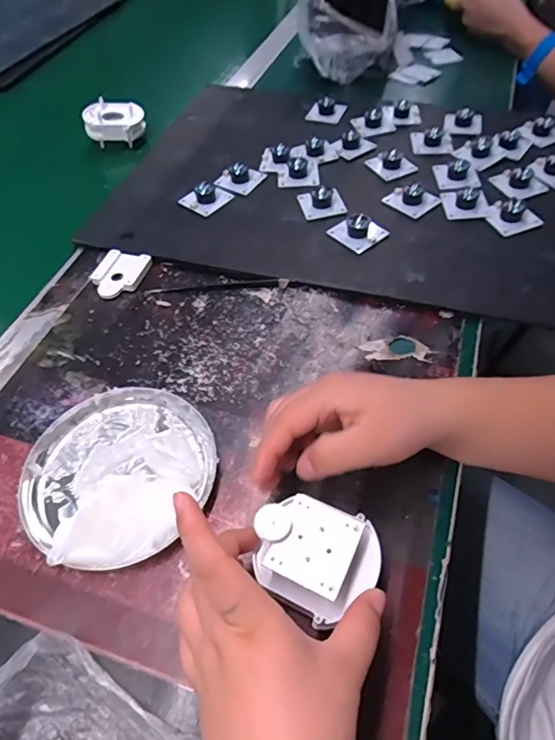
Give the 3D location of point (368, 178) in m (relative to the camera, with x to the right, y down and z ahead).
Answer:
(0.100, -0.211, 0.535)

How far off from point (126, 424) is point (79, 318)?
0.127 m

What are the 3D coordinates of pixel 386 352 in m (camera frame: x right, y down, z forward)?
(0.087, -0.014, 0.390)

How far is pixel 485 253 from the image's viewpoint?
17.41 inches

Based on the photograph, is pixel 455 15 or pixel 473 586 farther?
pixel 455 15

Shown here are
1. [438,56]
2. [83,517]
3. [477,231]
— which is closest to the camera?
[83,517]

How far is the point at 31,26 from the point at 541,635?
3.862ft

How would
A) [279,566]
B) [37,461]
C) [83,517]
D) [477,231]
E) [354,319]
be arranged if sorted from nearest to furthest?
[279,566], [83,517], [37,461], [354,319], [477,231]

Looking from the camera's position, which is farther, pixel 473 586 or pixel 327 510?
pixel 473 586

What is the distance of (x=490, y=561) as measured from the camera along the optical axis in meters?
0.490

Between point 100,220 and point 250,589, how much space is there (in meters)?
0.417

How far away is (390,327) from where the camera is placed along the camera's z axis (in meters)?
0.407

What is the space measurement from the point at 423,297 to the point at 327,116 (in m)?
0.341

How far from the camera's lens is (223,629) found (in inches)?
8.61

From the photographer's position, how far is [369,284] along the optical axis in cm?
42.8

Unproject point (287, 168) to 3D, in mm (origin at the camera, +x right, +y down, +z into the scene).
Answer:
(12, -221, 534)

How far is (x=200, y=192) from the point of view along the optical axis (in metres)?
0.505

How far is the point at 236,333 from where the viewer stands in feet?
1.355

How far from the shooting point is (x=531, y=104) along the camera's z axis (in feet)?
2.405

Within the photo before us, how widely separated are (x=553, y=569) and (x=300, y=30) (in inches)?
28.73

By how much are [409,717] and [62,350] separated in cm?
35.5

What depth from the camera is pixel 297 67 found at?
2.279 ft
